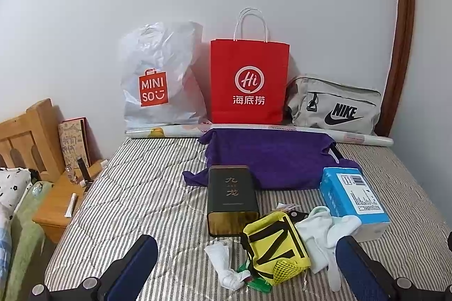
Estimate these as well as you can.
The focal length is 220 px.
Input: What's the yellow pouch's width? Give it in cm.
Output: The span of the yellow pouch from edge to edge is 7.4 centimeters.
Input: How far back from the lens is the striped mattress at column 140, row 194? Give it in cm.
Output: The camera sees the striped mattress at a depth of 41.4 centimeters.
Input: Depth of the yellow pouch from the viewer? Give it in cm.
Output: The estimated depth of the yellow pouch from the camera is 28.9 centimeters.
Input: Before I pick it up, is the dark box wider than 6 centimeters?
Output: Yep
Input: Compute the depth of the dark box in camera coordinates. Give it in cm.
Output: The camera is separated from the dark box by 34.0 centimeters.
